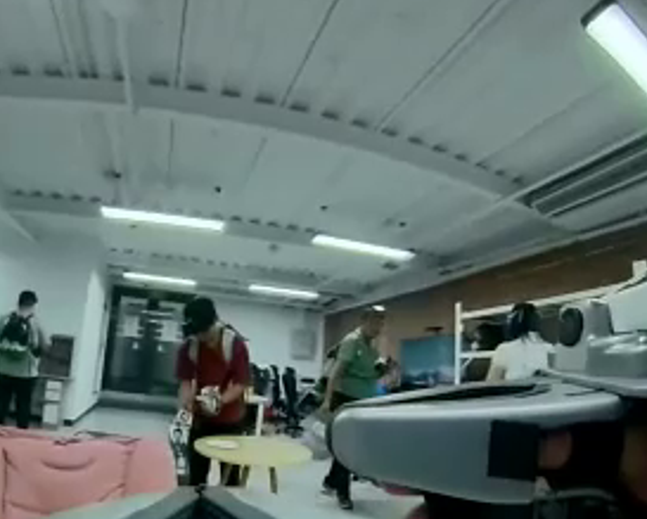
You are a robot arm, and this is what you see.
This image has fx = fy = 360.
### Which one is closer up, the armchair at (46, 472) or point (347, 15)?
The armchair at (46, 472) is nearer.

### Let me know whether point (351, 413) is farther from the camera than 6 cm.
yep

### Can you estimate how far point (77, 321) is from the armchair at (46, 472)?
Approximately 401 cm.

### Please estimate how far point (458, 309) lies from point (81, 164).
Approximately 428 cm.

### From the camera, how far is point (460, 375)?
Approximately 397 cm.

### depth from camera for point (43, 178)
About 302 cm from the camera.

### If you measured straight from point (43, 178) to point (347, 15) with a ruler, what would you get?
I get 328 cm.

